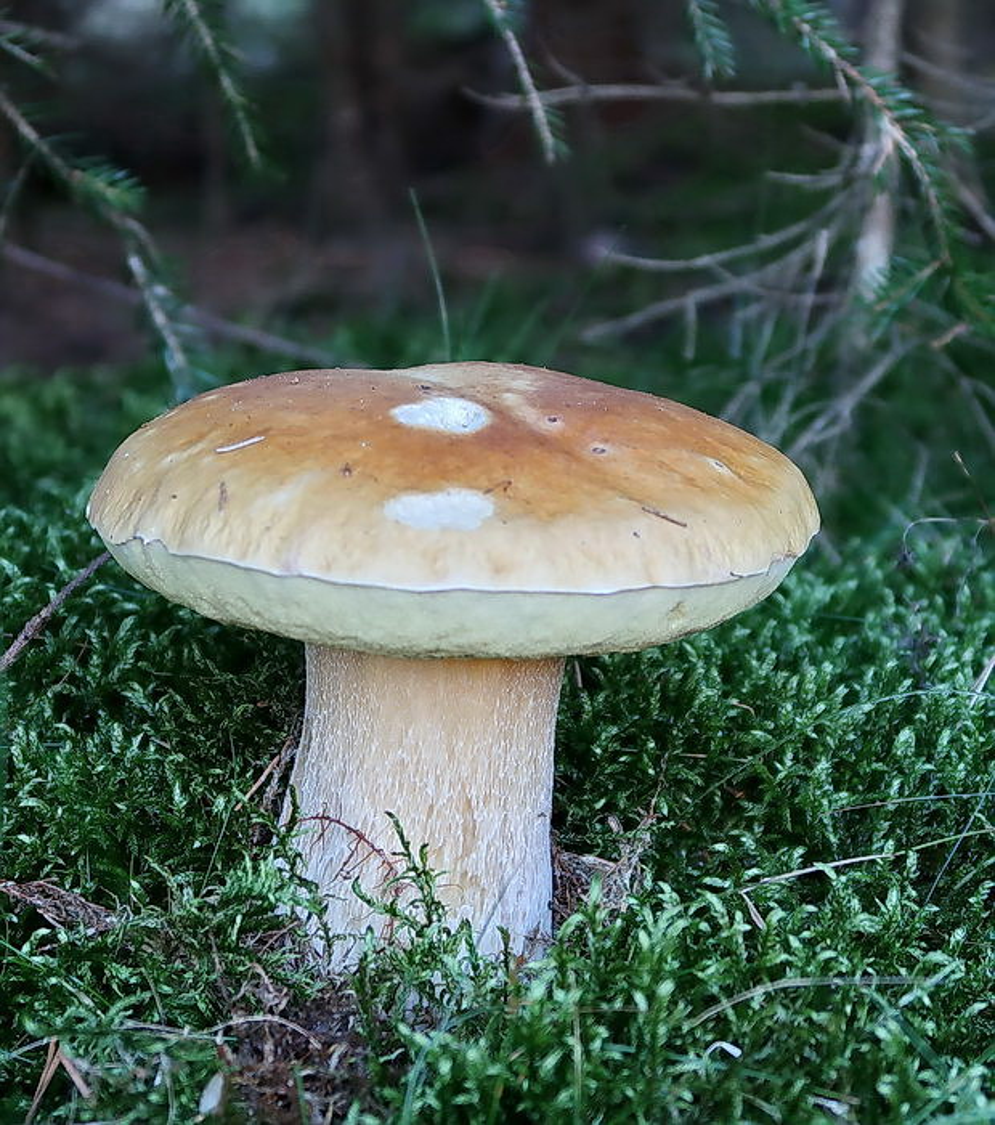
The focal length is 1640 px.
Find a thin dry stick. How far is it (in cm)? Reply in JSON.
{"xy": [657, 95], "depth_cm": 59.2}
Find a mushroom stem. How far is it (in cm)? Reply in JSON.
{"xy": [432, 787], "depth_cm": 37.6}
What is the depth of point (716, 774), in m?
0.44
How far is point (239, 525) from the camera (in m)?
0.32
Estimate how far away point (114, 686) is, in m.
0.45
